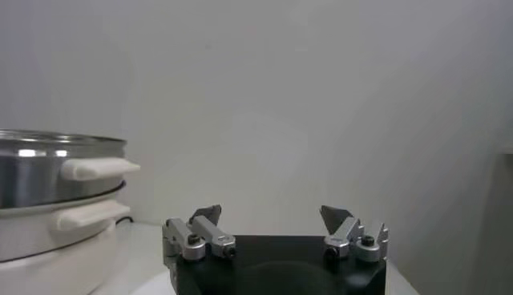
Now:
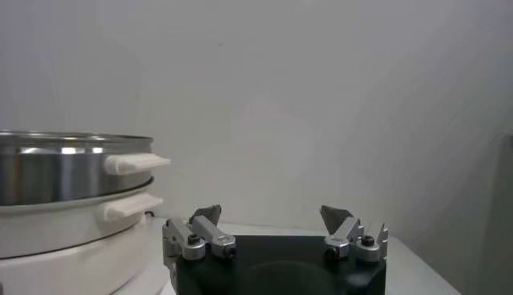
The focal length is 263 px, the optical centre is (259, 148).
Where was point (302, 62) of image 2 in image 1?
[293, 69]
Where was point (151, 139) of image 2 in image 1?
[124, 143]
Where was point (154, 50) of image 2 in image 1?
[143, 51]
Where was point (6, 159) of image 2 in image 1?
out of view
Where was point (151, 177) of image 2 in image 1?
[123, 182]
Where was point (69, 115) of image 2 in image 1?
[53, 113]
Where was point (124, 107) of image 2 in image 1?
[110, 108]
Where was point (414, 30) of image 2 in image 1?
[409, 41]
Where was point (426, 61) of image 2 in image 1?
[421, 74]
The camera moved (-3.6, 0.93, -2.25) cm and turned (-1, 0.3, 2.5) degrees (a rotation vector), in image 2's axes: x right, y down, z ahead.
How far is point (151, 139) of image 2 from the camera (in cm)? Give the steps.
Match in image 1: (124, 143)
Lens distortion: small
With the camera's turn undone = (124, 143) rotated by (1, -0.3, -2.5) degrees = (122, 144)
Shift in x = 122 - 151 = -29 px
Pixels from centre = 122 - 259 = -137 px
Depth = (focal length * move right - pixels from centre * move ahead) / shift = (263 * (-3.6) - (-137) * (-2.25)) / (-29) = (-946.8 - 308.25) / (-29) = -1255.05 / (-29) = 43.3 cm
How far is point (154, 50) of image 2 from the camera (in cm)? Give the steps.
Match in image 1: (143, 51)
Lens distortion: small
With the camera's turn undone = (143, 51) rotated by (1, -0.3, -2.5) degrees = (136, 51)
Shift in x = 136 - 154 = -18 px
Pixels from centre = 136 - 259 = -123 px
Depth = (focal length * move right - pixels from centre * move ahead) / shift = (263 * (-3.6) - (-123) * (-2.25)) / (-18) = (-946.8 - 276.75) / (-18) = -1223.55 / (-18) = 68.0 cm
